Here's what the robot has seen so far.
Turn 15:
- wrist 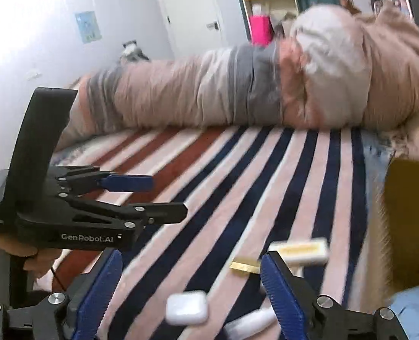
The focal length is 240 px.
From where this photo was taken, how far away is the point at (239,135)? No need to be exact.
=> 68 cm.
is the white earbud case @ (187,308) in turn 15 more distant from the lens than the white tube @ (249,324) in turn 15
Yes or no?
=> Yes.
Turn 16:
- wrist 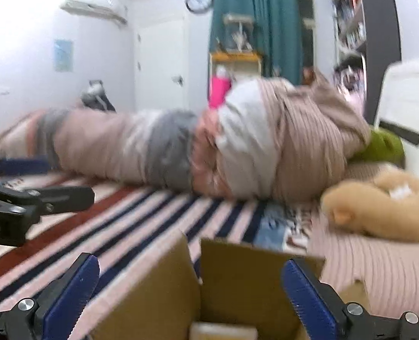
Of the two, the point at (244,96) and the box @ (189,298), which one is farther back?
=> The point at (244,96).
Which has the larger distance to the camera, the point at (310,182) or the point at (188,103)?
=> The point at (188,103).
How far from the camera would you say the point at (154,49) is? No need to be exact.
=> 326 cm.
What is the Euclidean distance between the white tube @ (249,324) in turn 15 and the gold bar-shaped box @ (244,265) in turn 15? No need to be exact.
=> 9 cm.
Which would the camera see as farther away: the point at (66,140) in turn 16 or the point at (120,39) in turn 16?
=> The point at (120,39) in turn 16.
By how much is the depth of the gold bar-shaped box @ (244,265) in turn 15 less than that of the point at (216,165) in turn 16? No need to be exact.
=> 40 cm.
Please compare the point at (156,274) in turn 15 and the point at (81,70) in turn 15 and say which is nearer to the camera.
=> The point at (156,274) in turn 15.
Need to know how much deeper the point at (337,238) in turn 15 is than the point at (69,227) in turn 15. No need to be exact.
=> 19 cm.
